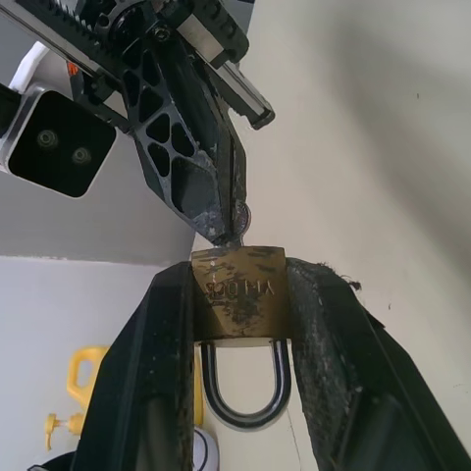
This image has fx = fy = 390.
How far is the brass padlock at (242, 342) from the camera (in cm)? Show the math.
True span ≈ 4.4 cm
Opposite edges: (239, 247), (246, 430)
Span in the image = √((246 − 239)² + (430 − 247)²) = 183 px
Depth = focal length × true span / span in the image = 390 × 4.4 / 183 = 9.4 cm
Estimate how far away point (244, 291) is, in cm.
8.9
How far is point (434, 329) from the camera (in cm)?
18.6
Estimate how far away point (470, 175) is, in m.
0.172
